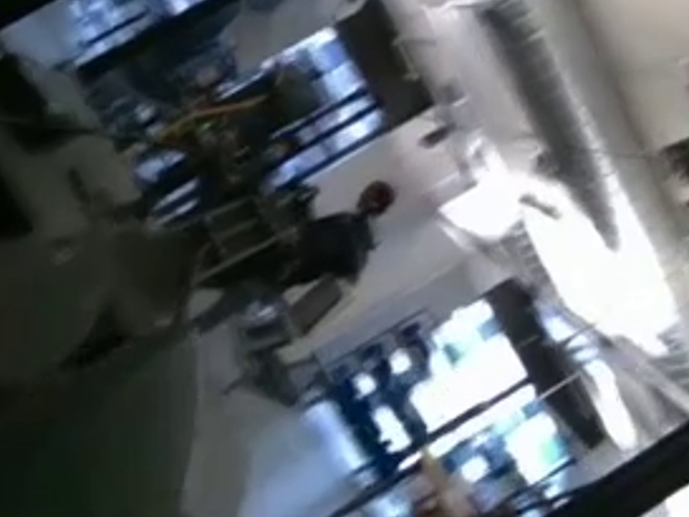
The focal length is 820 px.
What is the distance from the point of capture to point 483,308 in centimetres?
520.5

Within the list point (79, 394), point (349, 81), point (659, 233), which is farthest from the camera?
point (349, 81)

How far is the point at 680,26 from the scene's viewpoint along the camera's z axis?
3.62 meters

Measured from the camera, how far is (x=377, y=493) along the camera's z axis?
5153 millimetres

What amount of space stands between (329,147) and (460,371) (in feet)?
5.37

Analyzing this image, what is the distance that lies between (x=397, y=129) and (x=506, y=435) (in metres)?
2.05

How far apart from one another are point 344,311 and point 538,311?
1253mm

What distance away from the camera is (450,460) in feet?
16.99

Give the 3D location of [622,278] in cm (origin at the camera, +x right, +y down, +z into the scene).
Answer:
(167.8, 12.0, 483.4)

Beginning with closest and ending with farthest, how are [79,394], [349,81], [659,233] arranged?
[79,394]
[659,233]
[349,81]

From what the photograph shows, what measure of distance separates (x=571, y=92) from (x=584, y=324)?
5.542 feet

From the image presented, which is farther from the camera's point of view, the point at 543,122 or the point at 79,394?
the point at 543,122

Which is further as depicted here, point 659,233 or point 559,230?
point 559,230

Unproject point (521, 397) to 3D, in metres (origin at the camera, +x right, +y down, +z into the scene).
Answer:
(1.138, 0.881, 5.220)

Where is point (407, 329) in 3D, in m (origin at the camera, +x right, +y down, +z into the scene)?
(0.408, 0.438, 5.168)

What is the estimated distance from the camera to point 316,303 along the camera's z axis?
4.94 m

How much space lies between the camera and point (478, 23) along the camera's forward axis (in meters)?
4.75

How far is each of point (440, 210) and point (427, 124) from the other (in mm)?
552

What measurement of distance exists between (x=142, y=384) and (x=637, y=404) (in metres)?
5.49

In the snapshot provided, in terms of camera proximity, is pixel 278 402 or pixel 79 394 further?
pixel 278 402

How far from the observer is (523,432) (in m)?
5.23

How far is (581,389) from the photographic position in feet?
17.30

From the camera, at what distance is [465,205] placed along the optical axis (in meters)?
5.22
